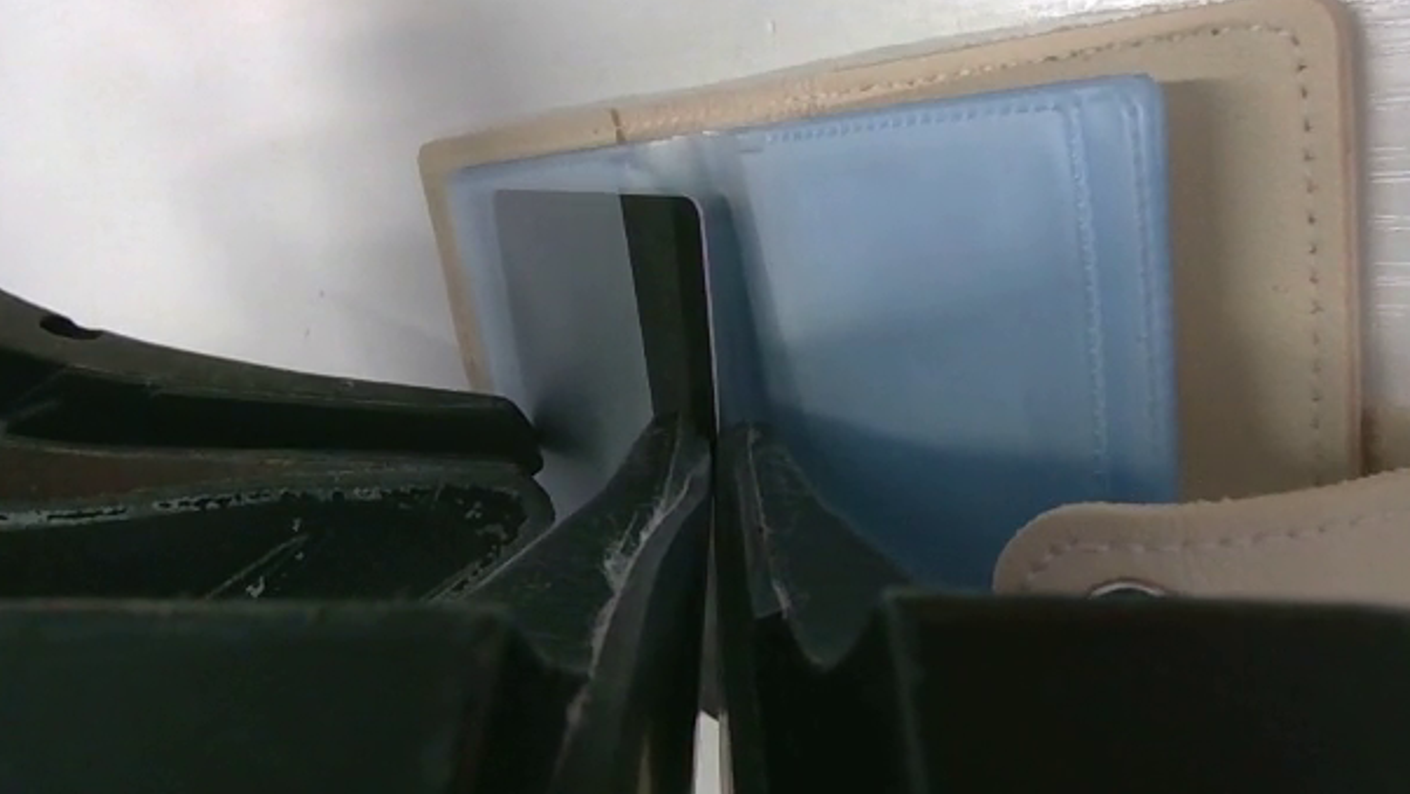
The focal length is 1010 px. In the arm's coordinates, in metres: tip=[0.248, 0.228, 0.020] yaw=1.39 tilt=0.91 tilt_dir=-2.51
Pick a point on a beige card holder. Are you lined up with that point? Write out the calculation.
Beige card holder: pixel (1244, 59)
Spot straight below the gripper: (713, 447)
Gap right in the image: about 0.063 m
Gap up in the image: about 0.057 m
Image right, in the arm's axes = (cos(yaw), sin(yaw)) = (cos(1.39), sin(1.39)) = (0.180, 0.984)
Image up, in the arm's axes = (-sin(yaw), cos(yaw)) = (-0.984, 0.180)
Move = gap right * image right + gap up * image up = 0.063 * (0.180, 0.984) + 0.057 * (-0.984, 0.180) = (-0.045, 0.072) m
Goal = tip + move = (0.248, 0.228) + (-0.045, 0.072) = (0.203, 0.300) m
Length of the move = sqrt((-0.045)^2 + 0.072^2) = 0.085 m
Lined up (within 0.02 m)? 0.085 >= 0.02, so no
